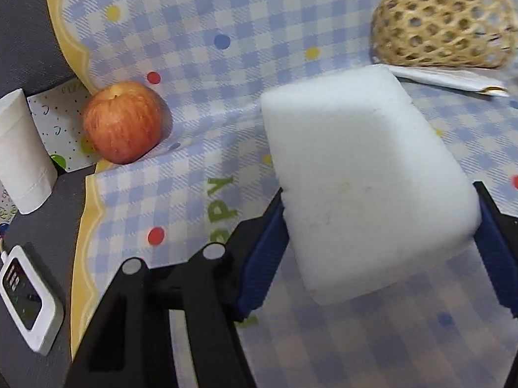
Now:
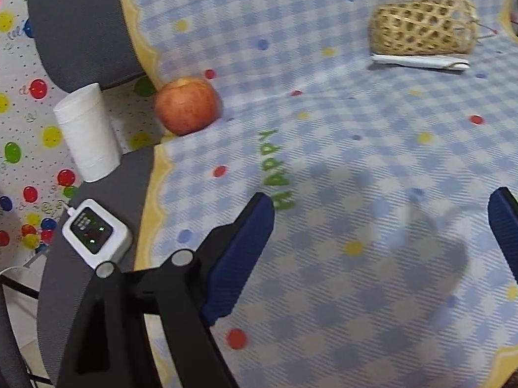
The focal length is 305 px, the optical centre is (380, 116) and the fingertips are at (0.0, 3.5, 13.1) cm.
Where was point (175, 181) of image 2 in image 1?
[104, 238]
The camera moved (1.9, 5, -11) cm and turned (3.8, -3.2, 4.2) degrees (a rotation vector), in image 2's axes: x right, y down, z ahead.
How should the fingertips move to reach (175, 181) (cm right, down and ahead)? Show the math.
Same point in image 1: (104, 238)
Lens distortion: too large to triangulate
Estimated depth ≈ 25.8 cm
Right of the camera ≈ -21.3 cm
Down from the camera ≈ 6.7 cm
From the fingertips = (right, down, depth) - fingertips = (-21.3, 6.7, 25.8) - (0.0, 3.5, 13.1) = (-21.3, 3.2, 12.7) cm
Between the fingers? no
